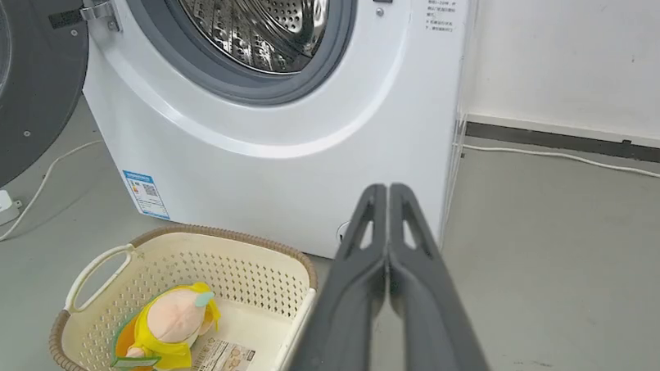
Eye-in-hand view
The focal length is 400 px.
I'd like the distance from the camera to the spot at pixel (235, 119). Close to 0.624 meters.
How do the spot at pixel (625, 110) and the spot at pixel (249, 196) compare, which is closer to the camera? The spot at pixel (249, 196) is nearer the lens.
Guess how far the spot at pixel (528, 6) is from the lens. Close to 0.814 meters.
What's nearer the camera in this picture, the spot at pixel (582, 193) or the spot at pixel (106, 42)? The spot at pixel (106, 42), by the look of it.
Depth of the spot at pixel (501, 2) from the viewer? Roughly 0.832 meters from the viewpoint.
